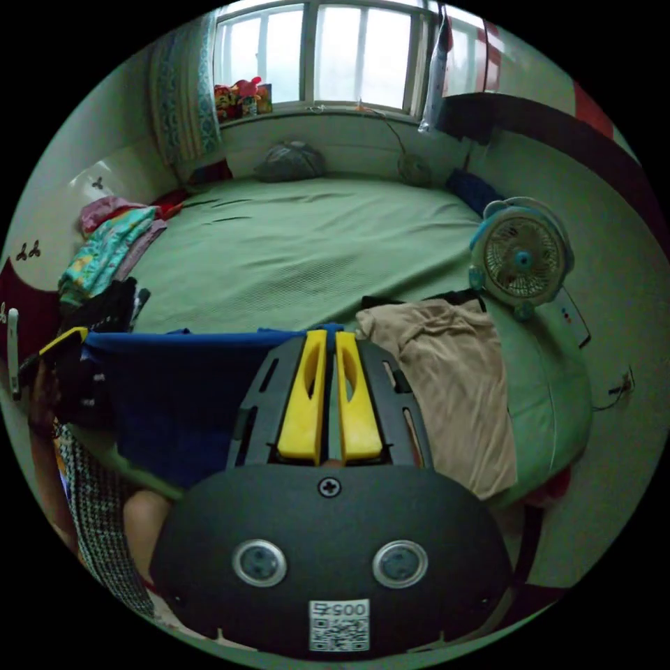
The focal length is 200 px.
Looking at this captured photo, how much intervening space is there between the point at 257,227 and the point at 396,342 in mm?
711

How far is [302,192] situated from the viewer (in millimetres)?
923

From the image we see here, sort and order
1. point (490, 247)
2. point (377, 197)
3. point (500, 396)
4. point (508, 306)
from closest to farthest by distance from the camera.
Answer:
point (500, 396)
point (490, 247)
point (508, 306)
point (377, 197)

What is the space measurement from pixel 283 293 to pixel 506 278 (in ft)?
2.269

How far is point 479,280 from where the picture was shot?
521 millimetres

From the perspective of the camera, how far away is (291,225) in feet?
2.287

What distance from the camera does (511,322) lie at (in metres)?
0.476

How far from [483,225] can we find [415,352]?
0.477 m

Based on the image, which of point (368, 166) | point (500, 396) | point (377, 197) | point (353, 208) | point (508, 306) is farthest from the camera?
point (368, 166)

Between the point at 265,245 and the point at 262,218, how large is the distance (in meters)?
0.264

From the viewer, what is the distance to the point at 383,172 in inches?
45.11

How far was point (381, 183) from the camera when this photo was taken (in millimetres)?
1064

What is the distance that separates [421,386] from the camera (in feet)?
1.086

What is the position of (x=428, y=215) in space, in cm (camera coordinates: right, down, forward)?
(46.1, -62.8, 81.5)

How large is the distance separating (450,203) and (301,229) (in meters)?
1.032

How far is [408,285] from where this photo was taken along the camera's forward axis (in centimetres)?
49.1

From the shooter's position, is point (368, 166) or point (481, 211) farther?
point (368, 166)

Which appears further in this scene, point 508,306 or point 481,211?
point 481,211

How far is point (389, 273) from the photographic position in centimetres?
53.4

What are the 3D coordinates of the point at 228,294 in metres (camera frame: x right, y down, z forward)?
(-0.304, -0.126, 0.489)

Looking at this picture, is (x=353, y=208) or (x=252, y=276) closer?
(x=252, y=276)

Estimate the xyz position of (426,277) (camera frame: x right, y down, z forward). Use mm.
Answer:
(253, -178, 514)

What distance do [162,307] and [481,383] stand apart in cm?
87.8
